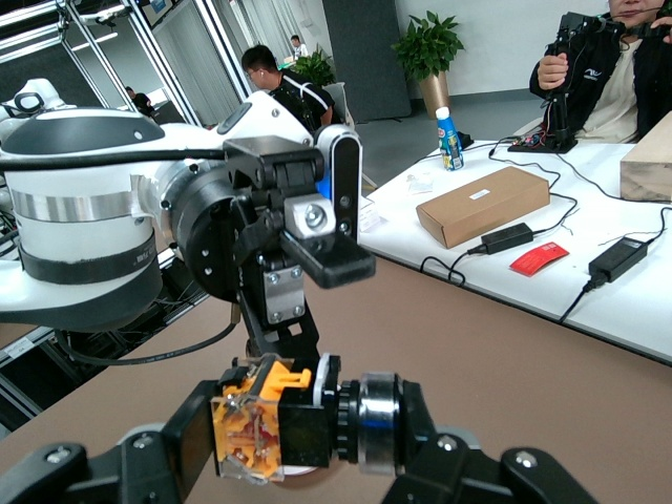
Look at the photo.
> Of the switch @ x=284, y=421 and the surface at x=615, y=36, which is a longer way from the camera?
Between the switch @ x=284, y=421 and the surface at x=615, y=36, the object deeper in the scene is the surface at x=615, y=36.
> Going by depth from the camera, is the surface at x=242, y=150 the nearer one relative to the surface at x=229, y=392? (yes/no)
no
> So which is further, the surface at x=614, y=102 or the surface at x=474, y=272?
Of the surface at x=614, y=102 and the surface at x=474, y=272, the one farther from the camera is the surface at x=614, y=102.
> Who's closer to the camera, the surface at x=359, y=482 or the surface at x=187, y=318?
Of the surface at x=359, y=482 and the surface at x=187, y=318, the lower depth value goes to the surface at x=359, y=482.
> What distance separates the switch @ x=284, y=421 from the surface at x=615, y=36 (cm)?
In the real scene, the switch @ x=284, y=421 and the surface at x=615, y=36 are separated by 159.7 centimeters, point to point.
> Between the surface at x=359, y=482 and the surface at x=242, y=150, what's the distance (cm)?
The actual distance between the surface at x=359, y=482 and the surface at x=242, y=150 is close to 56.3 centimeters.
